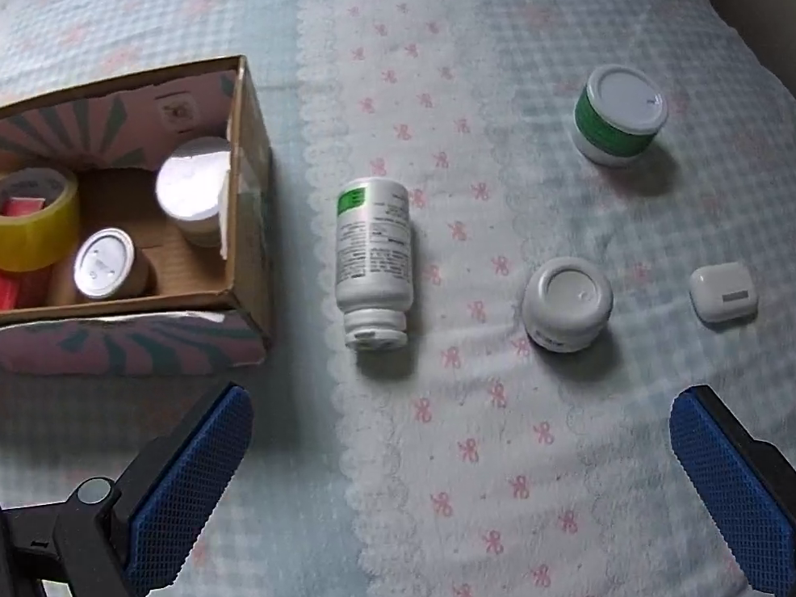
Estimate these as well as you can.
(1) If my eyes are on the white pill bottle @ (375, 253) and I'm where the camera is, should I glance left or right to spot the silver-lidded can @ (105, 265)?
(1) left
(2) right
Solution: (1)
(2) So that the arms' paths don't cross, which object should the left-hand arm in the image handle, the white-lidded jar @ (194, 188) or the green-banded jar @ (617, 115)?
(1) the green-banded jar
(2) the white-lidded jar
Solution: (2)
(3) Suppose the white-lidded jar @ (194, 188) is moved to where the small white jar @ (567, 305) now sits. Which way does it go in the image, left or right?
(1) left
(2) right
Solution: (2)
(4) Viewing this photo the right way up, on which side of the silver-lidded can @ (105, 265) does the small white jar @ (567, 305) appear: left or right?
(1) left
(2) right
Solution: (2)
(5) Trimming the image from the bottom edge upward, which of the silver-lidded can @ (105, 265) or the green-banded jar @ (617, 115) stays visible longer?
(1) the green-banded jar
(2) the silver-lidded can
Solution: (1)
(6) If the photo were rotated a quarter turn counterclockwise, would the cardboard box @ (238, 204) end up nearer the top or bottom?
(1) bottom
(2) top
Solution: (1)
